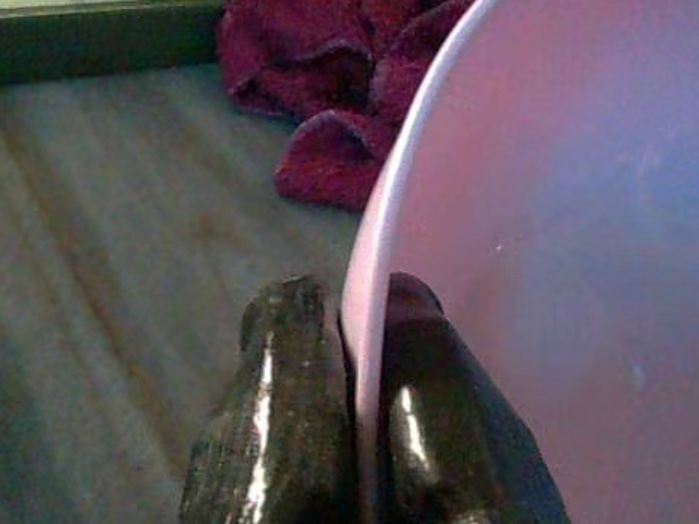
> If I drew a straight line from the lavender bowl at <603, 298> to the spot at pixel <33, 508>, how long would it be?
127 mm
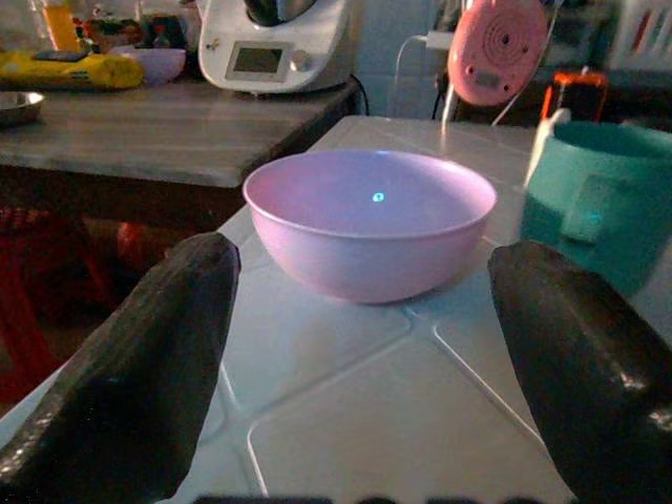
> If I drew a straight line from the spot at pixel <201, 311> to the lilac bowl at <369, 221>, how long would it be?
235 mm
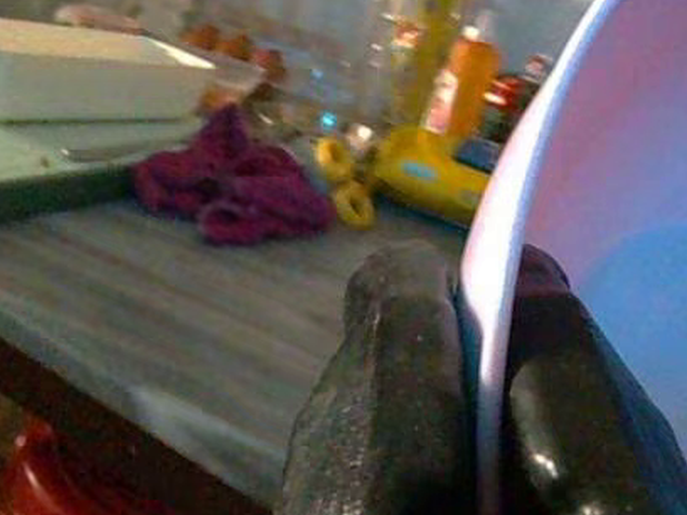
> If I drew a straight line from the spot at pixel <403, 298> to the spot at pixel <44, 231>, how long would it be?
361 mm
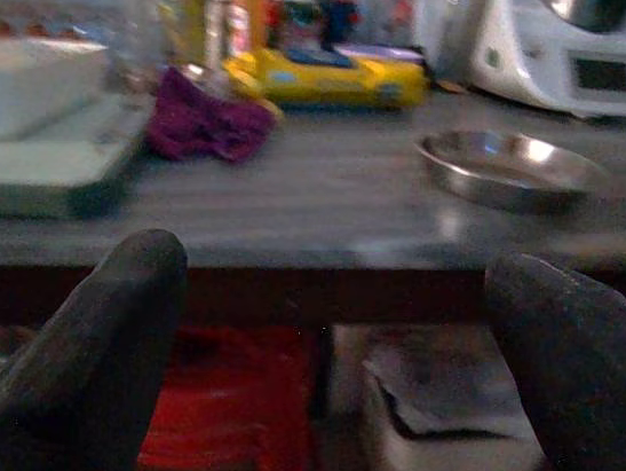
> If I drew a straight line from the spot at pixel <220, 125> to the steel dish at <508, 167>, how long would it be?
274 mm
